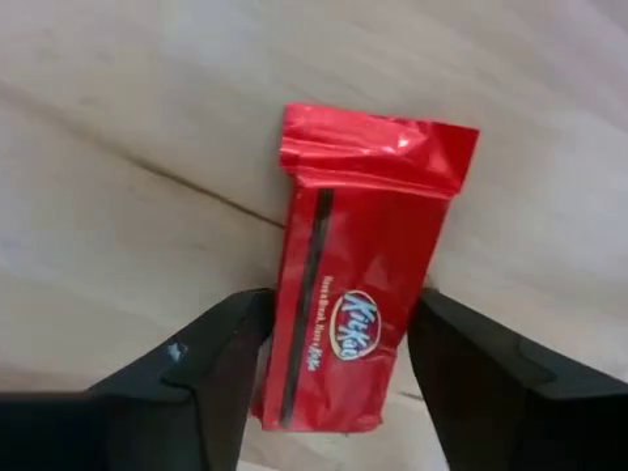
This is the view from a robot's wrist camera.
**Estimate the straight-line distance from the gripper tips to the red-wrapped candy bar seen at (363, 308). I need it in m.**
0.017

